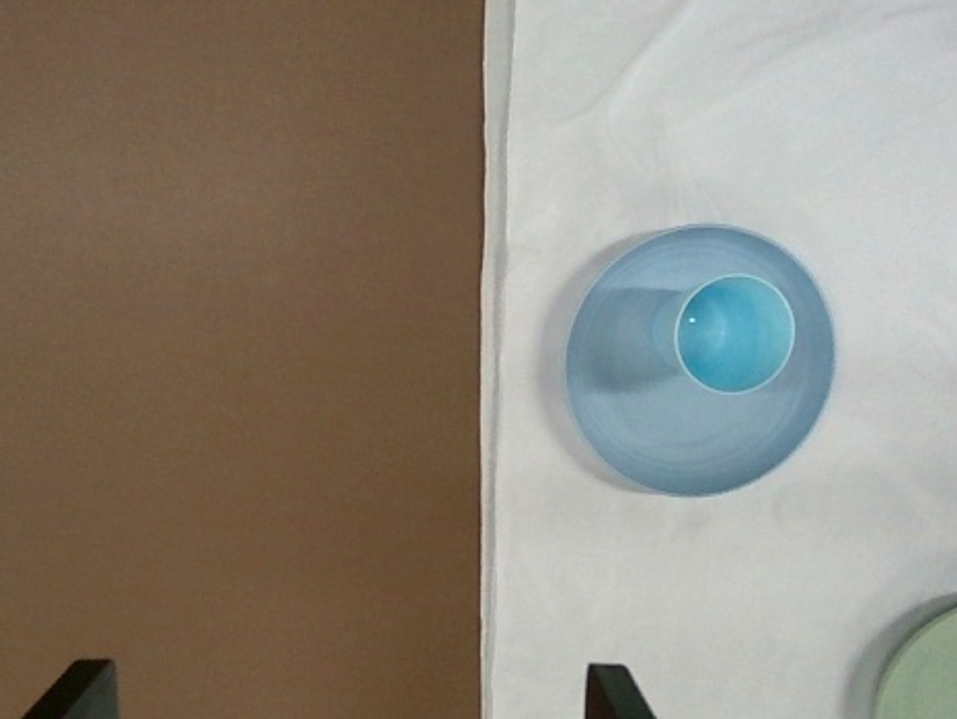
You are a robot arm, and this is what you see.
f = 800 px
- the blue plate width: 19.9 centimetres.
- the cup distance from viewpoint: 55.9 centimetres.
